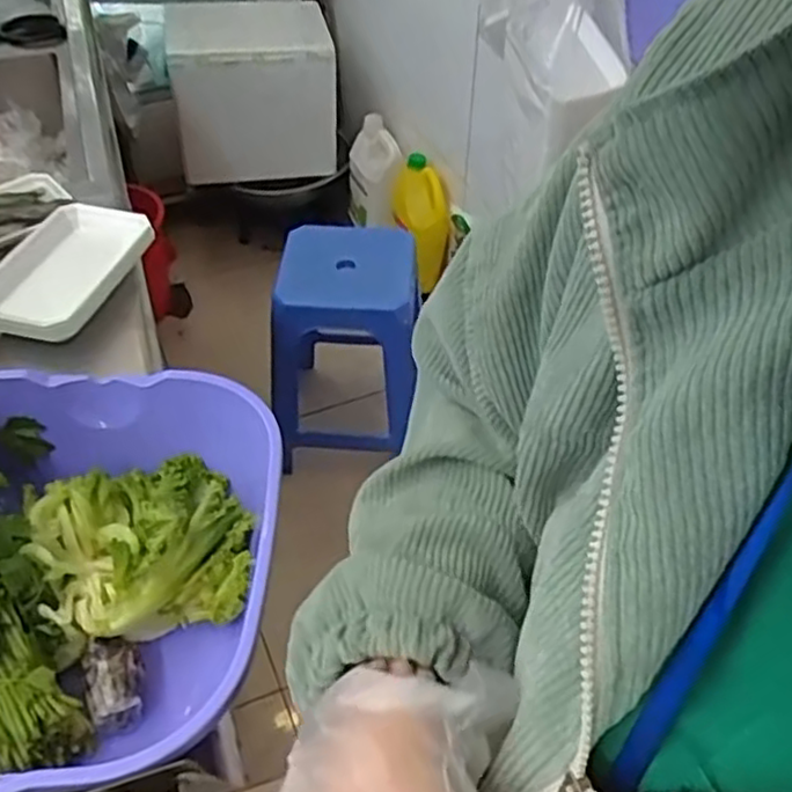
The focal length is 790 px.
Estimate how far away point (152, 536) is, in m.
0.541
